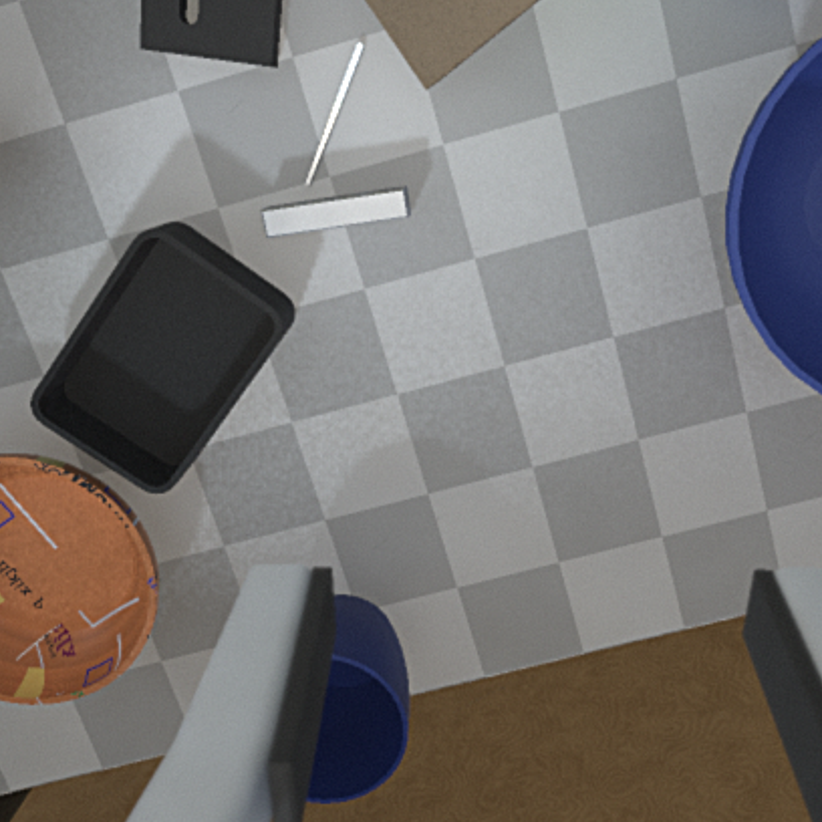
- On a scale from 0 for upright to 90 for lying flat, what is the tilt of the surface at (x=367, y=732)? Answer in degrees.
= 9
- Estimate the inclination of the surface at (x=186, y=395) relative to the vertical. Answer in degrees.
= 90
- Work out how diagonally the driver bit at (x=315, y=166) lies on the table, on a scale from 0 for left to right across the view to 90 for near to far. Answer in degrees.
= 68
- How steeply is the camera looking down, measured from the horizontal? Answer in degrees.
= 71
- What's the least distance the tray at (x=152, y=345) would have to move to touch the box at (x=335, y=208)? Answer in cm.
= 2
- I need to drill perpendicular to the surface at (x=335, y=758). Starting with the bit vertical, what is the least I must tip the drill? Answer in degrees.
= 84
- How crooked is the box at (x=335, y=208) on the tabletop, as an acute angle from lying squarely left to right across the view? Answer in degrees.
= 9
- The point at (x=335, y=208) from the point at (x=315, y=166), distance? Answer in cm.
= 2
